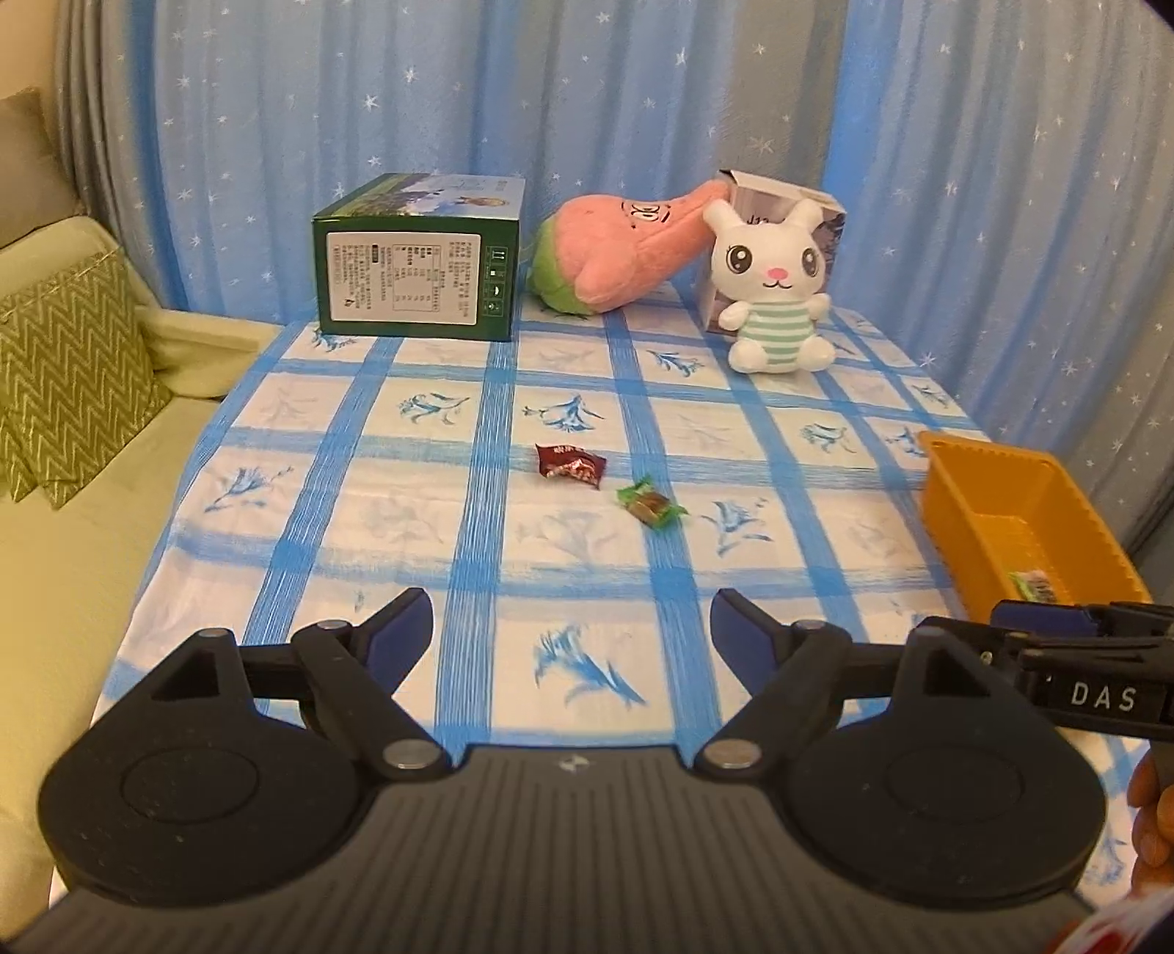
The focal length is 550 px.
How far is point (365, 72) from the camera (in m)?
0.681
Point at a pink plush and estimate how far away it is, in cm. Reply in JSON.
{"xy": [624, 253], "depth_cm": 55.5}
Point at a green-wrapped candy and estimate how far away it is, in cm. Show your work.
Pixel: (650, 503)
Endpoints: (628, 486), (671, 522)
Apparent size = √((671 − 628)² + (522 − 486)²) = 56 px
Real size ≈ 3.9 cm
Depth = focal length × real size / apparent size = 550 × 3.9 / 56 = 38.3 cm
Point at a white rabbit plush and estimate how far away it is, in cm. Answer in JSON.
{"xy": [775, 293], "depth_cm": 51.1}
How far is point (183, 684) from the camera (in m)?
0.069
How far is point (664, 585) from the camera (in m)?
0.336
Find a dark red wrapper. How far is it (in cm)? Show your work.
Pixel: (571, 464)
Endpoints: (538, 457), (604, 471)
Apparent size = √((604 − 538)² + (471 − 457)²) = 67 px
Real size ≈ 5.0 cm
Depth = focal length × real size / apparent size = 550 × 5.0 / 67 = 41.0 cm
